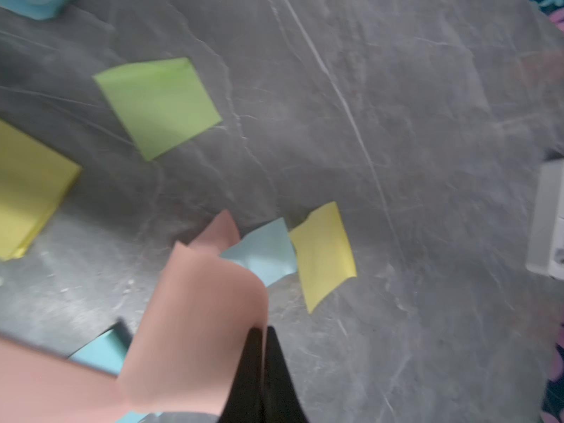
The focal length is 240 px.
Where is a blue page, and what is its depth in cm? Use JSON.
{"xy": [264, 253], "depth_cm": 22.5}
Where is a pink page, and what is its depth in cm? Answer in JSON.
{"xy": [8, 373], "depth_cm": 17.5}
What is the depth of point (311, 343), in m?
0.238
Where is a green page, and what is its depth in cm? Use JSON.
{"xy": [156, 94], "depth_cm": 20.5}
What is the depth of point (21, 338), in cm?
18.0
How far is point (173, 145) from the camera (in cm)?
20.8
